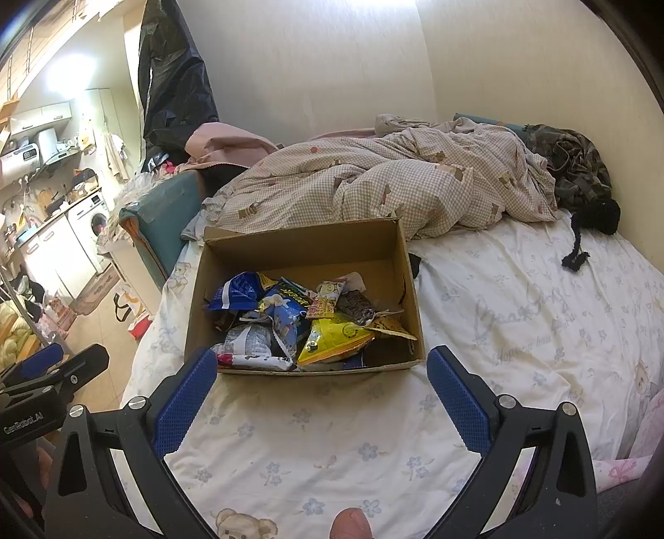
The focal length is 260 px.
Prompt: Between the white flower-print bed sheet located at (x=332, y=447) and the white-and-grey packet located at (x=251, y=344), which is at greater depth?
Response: white-and-grey packet

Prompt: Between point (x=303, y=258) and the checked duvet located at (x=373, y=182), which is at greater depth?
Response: checked duvet located at (x=373, y=182)

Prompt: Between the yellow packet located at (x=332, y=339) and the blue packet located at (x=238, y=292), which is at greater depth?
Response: blue packet

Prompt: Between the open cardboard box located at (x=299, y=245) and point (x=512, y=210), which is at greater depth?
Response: point (x=512, y=210)

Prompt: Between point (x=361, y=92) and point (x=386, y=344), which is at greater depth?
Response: point (x=361, y=92)

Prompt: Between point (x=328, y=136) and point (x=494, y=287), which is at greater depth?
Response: point (x=328, y=136)

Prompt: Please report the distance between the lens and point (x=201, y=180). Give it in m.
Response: 0.902

